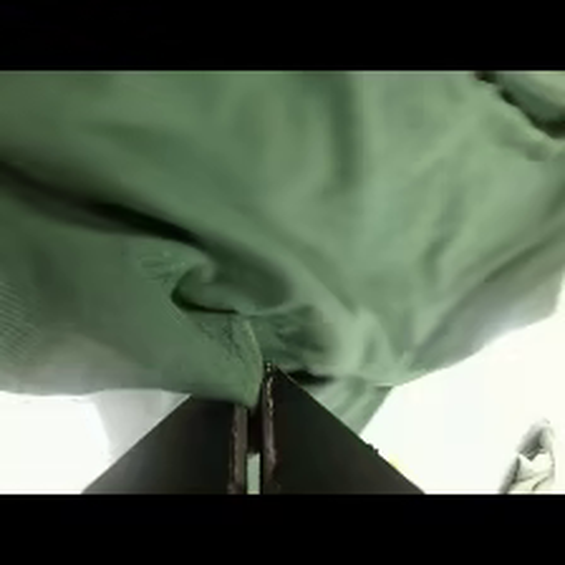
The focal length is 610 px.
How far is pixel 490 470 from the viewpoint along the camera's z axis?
2.105 ft

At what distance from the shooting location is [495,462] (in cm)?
64.6

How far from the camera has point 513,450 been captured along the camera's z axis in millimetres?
681

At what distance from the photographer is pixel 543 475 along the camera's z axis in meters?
0.75

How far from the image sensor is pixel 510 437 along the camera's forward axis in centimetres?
64.8

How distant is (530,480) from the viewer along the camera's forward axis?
2.447ft

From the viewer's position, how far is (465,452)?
55.2 centimetres
